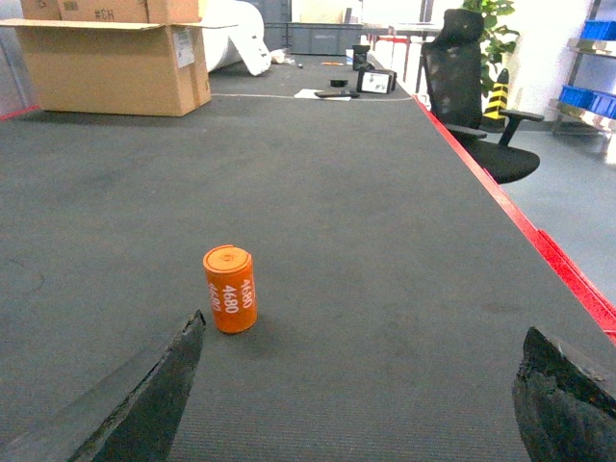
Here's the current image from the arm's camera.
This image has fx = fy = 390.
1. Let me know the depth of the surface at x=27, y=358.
365 millimetres
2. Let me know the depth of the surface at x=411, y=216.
642 millimetres
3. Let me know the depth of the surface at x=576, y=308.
446 millimetres
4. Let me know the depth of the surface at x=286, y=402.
332 millimetres
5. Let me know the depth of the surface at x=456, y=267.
513 millimetres
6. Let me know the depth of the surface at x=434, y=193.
727 millimetres
